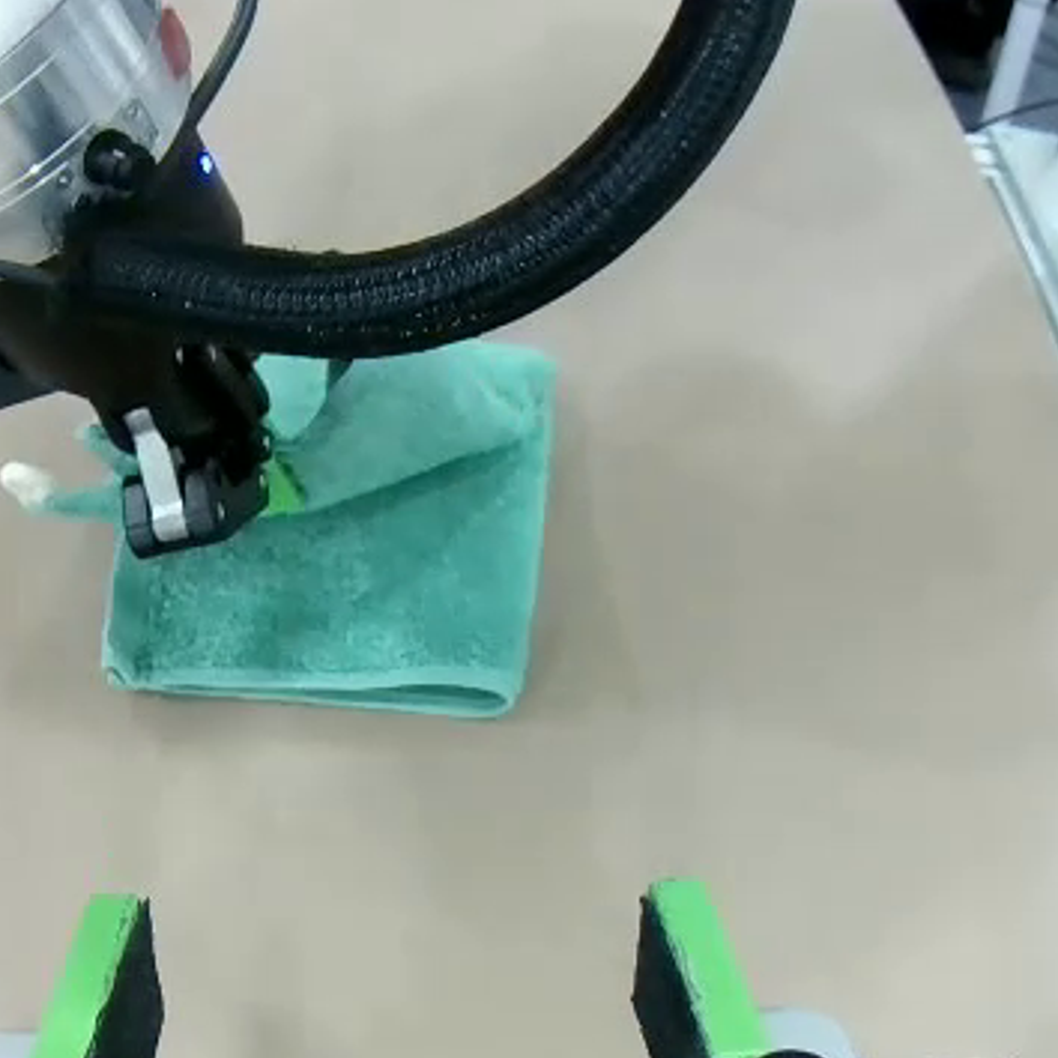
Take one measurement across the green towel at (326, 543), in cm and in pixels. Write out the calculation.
True size ≈ 12.8 cm
Opposite edges: (314, 701), (339, 379)
Apparent size = √((339 − 314)² + (701 − 379)²) = 323 px
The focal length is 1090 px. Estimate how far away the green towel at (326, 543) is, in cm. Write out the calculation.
Depth = focal length × true size / apparent size = 1090 × 12.8 / 323 = 43.2 cm
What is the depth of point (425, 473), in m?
0.447
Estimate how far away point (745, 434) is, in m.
0.459
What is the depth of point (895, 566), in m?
0.420
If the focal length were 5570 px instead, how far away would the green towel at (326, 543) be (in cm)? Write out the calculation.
Depth = focal length × true size / apparent size = 5570 × 12.8 / 323 = 220.7 cm
